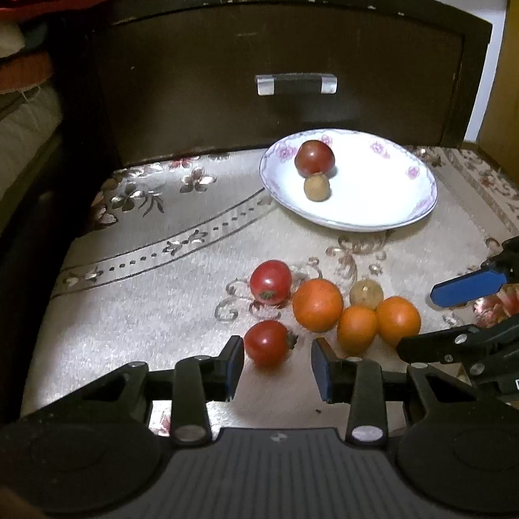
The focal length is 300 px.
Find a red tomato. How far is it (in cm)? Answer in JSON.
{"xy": [270, 282], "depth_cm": 20.6}
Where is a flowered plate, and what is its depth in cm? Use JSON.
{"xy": [382, 187], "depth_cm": 30.5}
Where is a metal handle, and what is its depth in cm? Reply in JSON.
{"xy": [272, 83], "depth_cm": 27.6}
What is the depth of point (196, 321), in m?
0.21
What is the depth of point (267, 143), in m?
0.35
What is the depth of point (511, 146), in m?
0.64
